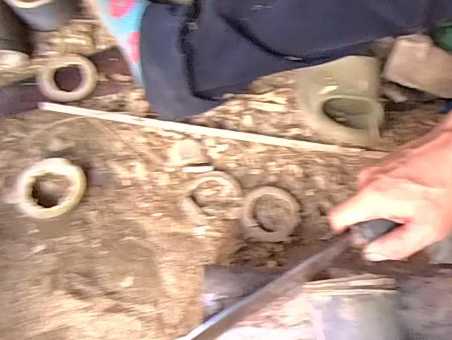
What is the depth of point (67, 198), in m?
0.442
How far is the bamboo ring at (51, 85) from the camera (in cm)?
52.8
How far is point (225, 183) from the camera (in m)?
0.468
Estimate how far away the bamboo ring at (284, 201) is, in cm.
46.1
